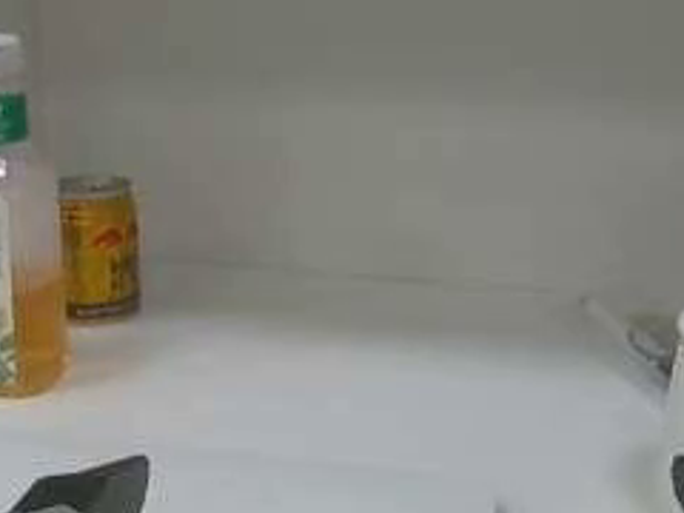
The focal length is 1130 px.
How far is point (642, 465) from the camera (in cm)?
58.0
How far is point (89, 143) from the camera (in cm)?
88.2
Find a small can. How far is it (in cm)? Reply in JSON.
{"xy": [101, 235], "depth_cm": 73.8}
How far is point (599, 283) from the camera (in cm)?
82.7
